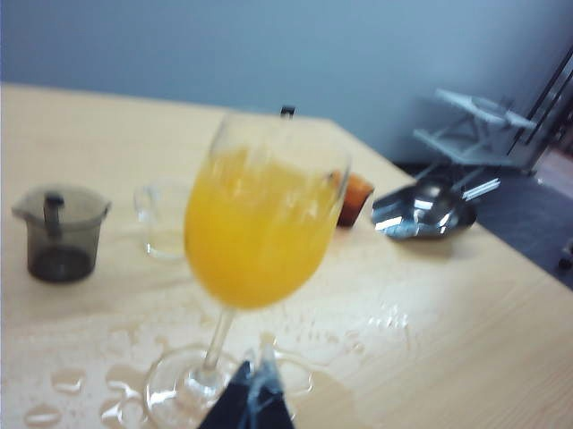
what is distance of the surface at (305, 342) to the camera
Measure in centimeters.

Roughly 35.8 cm

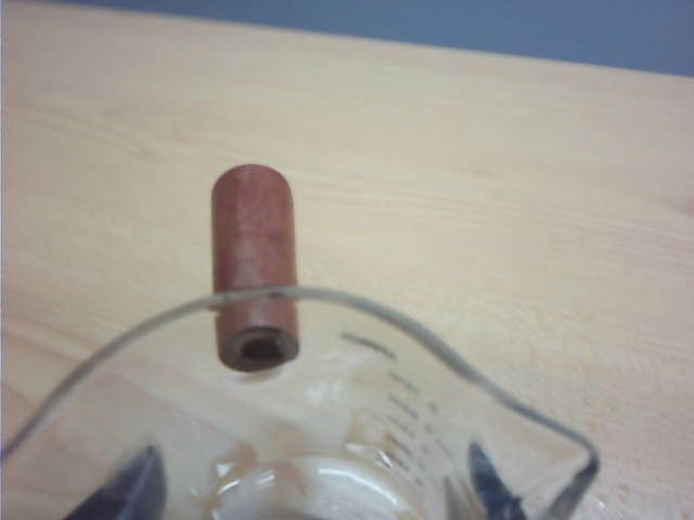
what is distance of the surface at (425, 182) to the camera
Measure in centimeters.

Roughly 23.9 cm

